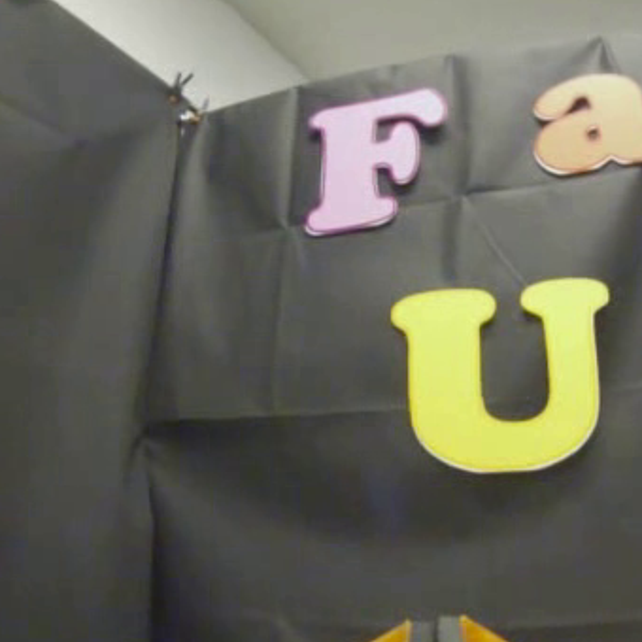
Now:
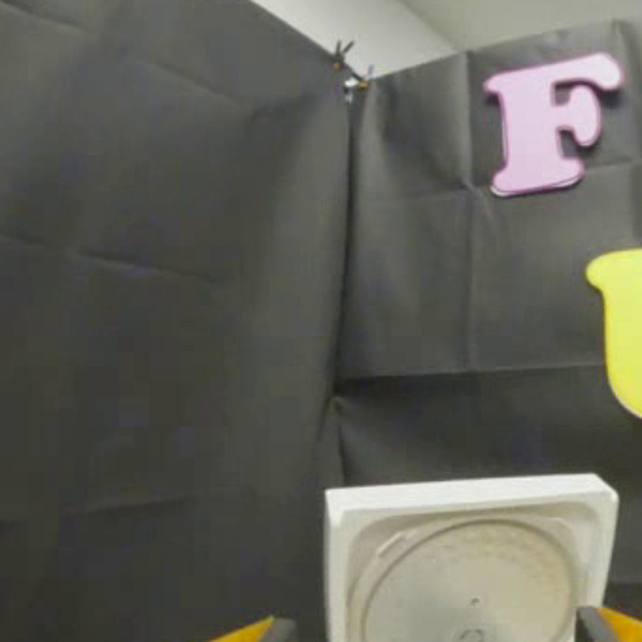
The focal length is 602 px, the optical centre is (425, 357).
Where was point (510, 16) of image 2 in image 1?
[360, 49]
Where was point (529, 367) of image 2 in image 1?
[333, 411]
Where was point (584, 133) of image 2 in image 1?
[401, 170]
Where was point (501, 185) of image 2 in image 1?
[314, 225]
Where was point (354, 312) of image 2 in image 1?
[164, 353]
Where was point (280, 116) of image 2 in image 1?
[103, 149]
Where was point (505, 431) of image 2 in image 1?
[306, 475]
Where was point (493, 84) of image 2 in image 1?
[318, 119]
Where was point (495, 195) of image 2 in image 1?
[308, 234]
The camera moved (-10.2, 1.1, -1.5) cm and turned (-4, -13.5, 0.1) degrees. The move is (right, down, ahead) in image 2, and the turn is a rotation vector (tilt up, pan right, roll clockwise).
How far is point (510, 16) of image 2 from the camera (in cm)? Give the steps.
Same point in image 1: (360, 49)
Lens distortion: too large to triangulate
Depth by eye ~ 266.5 cm
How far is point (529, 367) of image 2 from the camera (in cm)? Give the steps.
Same point in image 1: (333, 411)
Lens distortion: too large to triangulate
Depth by eye ~ 104.9 cm
